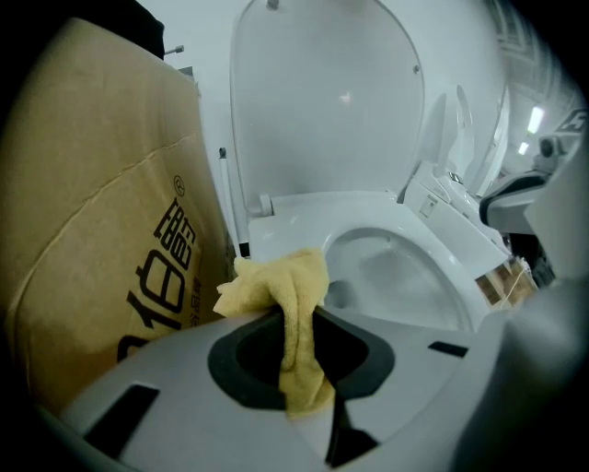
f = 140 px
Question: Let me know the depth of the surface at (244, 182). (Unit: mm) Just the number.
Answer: 182

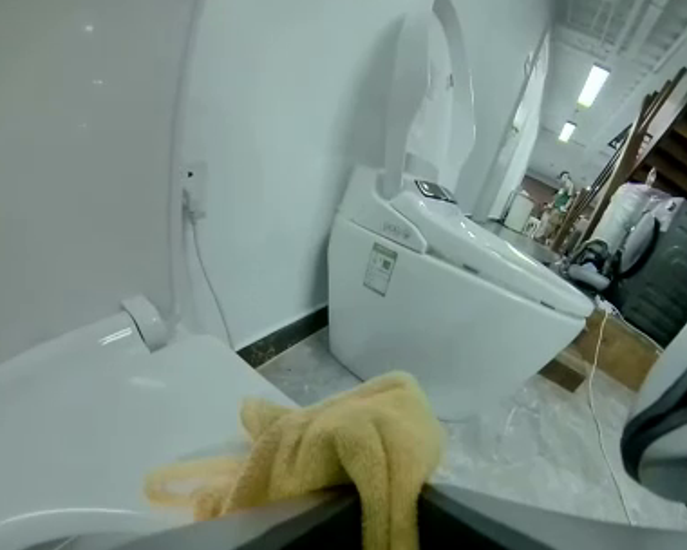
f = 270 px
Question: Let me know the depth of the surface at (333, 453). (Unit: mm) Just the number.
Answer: 82

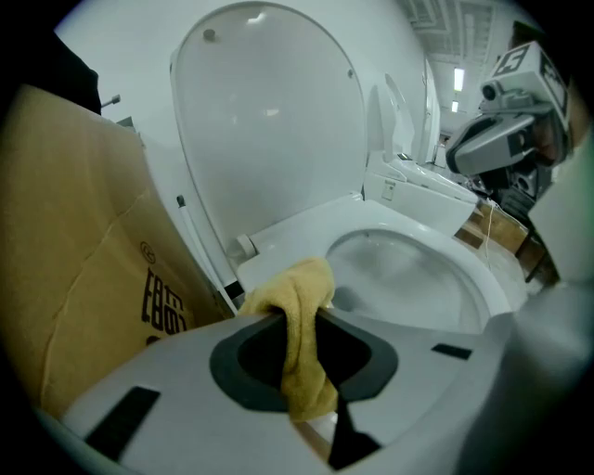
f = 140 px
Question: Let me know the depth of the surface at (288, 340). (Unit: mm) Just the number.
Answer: 91

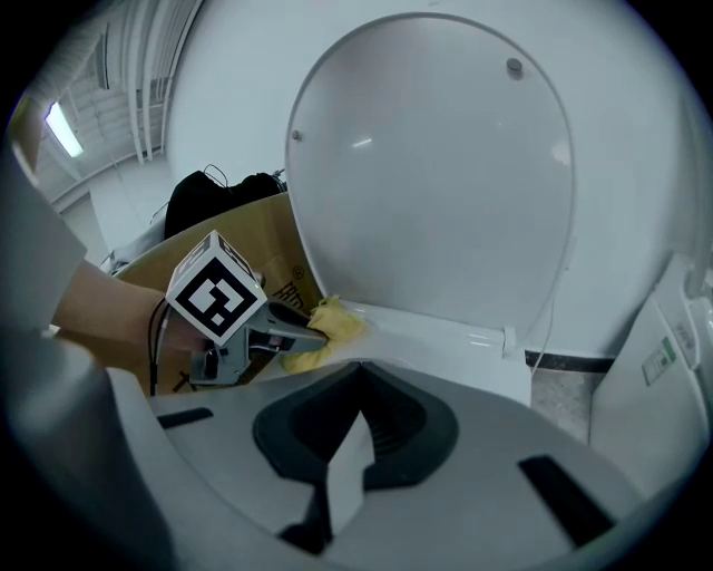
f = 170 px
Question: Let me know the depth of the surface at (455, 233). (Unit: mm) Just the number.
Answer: 158

